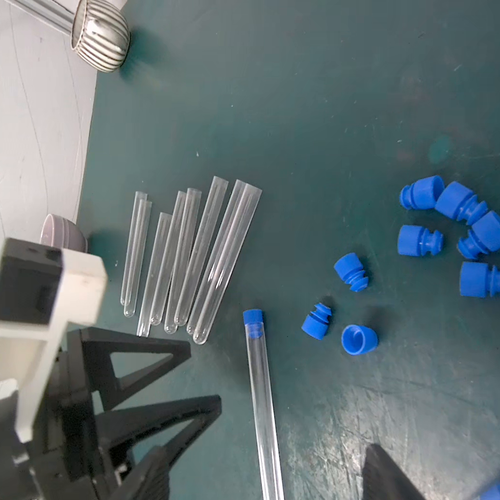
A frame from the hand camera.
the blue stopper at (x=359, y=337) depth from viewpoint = 0.198 m
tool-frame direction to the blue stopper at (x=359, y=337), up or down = down
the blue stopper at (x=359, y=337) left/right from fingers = right by 0.060 m
